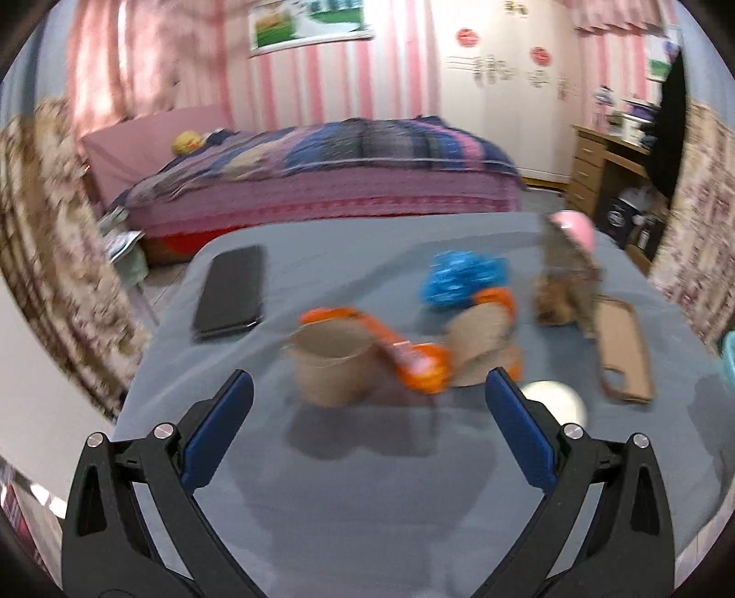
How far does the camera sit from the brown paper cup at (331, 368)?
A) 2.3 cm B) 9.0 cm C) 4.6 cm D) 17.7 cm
D
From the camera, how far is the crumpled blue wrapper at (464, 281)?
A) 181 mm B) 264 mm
B
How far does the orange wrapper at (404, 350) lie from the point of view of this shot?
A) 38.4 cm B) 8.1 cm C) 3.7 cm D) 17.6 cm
D
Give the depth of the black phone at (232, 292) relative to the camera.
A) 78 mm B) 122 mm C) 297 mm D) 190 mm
C
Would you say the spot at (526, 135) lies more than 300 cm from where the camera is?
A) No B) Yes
A
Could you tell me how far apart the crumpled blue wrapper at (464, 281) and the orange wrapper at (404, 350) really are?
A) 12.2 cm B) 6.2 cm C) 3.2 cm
A
